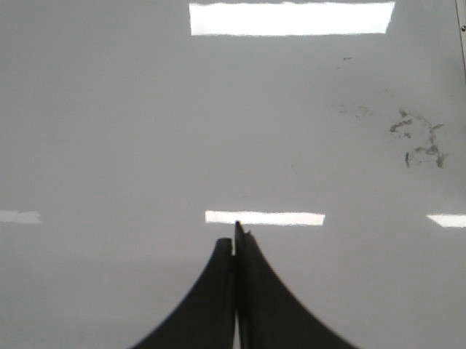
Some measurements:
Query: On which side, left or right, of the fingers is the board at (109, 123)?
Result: Hmm, left.
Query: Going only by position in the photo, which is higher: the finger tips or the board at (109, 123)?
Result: In the photo, the board at (109, 123) appears higher than the finger tips.
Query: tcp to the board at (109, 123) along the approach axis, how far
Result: That'd be 251mm.
